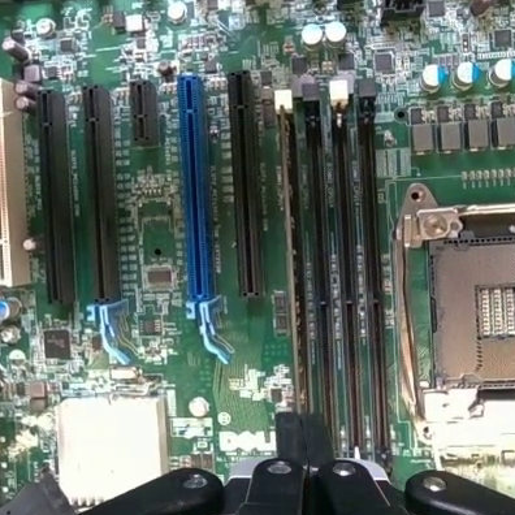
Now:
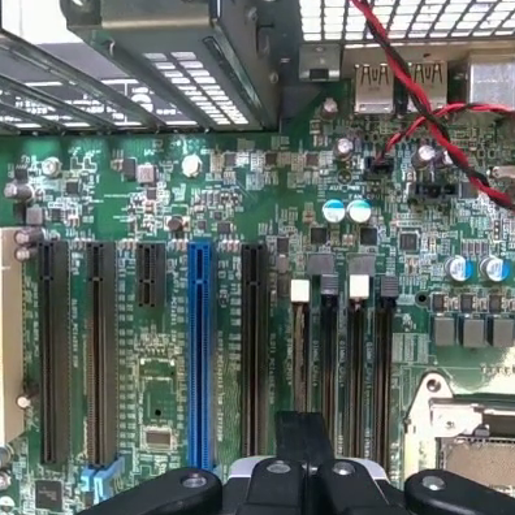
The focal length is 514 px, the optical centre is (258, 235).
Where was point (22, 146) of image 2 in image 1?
[18, 12]
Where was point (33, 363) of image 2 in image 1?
[36, 216]
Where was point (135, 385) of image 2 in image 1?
[135, 227]
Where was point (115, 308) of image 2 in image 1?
[112, 151]
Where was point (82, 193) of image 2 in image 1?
[76, 49]
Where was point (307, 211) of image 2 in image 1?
[287, 43]
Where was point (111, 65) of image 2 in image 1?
out of view
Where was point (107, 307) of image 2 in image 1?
[104, 147]
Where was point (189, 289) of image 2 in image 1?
[180, 123]
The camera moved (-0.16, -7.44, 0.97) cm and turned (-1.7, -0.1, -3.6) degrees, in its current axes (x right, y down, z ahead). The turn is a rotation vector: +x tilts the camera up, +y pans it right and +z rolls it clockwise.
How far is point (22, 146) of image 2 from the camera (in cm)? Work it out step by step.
Match in image 1: (18, 12)
Lens distortion: small
With the camera's turn undone = (18, 12) rotated by (1.7, 0.1, 3.6) degrees = (31, -21)
Parallax in y = -21 - 146 = -167 px
Pixels from centre = -21 - 235 = -256 px
Depth = (focal length · move down - pixels from centre · move ahead) / parallax = (514 · (-7.44) - (-256) · 0.97) / (-167) = (-3824.16 - (-248.32)) / (-167) = -3575.84 / (-167) = 21.4 cm
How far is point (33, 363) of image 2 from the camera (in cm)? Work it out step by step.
Match in image 1: (36, 216)
Lens distortion: small
With the camera's turn undone = (36, 216) rotated by (1.7, 0.1, 3.6) degrees = (39, 187)
Parallax in y = 187 - 363 = -176 px
Pixels from centre = 187 - 235 = -48 px
Depth = (focal length · move down - pixels from centre · move ahead) / parallax = (514 · (-7.44) - (-48) · 0.97) / (-176) = (-3824.16 - (-46.56)) / (-176) = -3777.6 / (-176) = 21.5 cm
